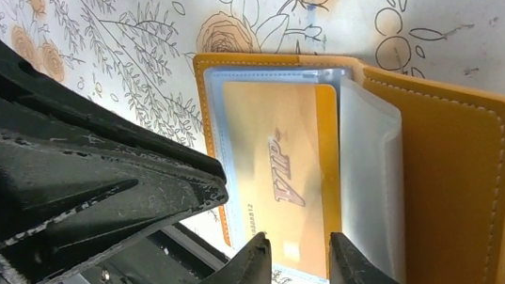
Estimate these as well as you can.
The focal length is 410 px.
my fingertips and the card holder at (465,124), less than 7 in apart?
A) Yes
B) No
A
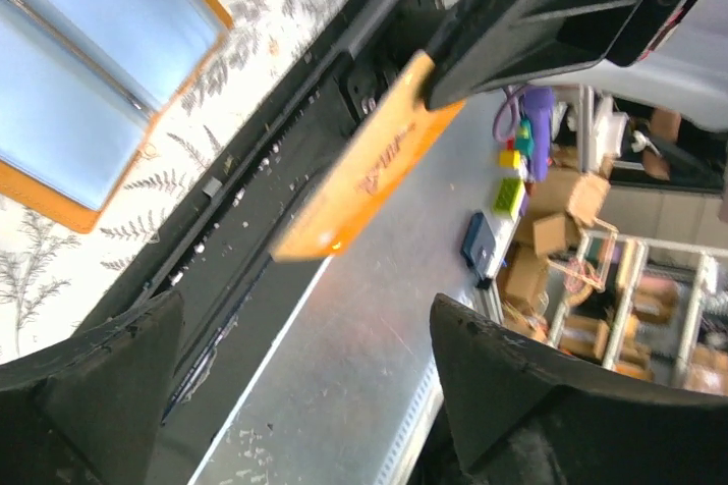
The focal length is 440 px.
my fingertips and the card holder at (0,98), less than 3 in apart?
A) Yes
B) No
B
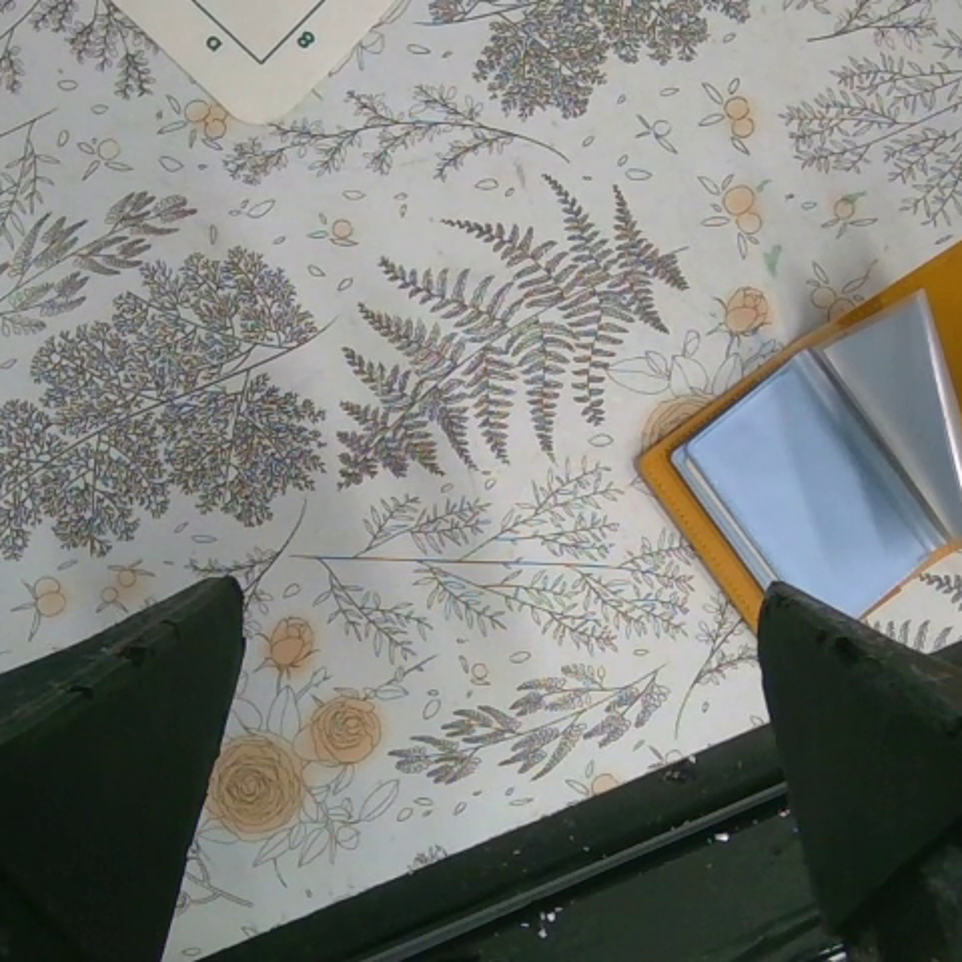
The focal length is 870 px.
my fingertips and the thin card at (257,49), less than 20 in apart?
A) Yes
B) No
A
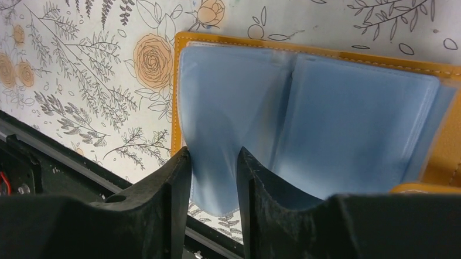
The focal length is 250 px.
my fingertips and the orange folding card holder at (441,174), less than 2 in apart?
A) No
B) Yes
A
